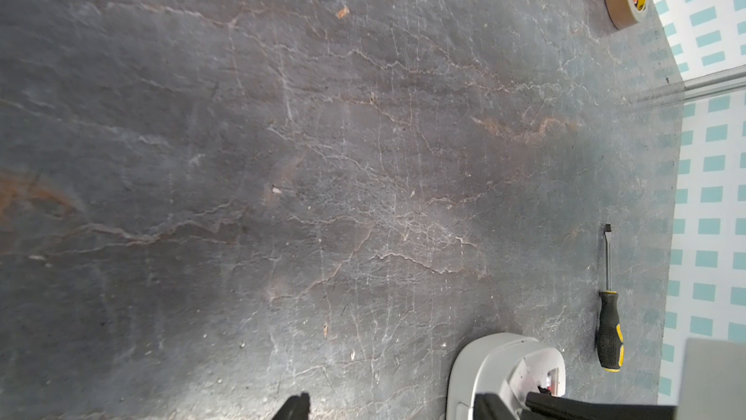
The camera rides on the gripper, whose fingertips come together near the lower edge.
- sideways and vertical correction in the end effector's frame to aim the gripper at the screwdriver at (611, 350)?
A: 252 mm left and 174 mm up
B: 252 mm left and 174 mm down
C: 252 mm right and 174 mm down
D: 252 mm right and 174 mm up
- C
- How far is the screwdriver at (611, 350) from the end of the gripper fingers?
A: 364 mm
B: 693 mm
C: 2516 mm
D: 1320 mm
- A
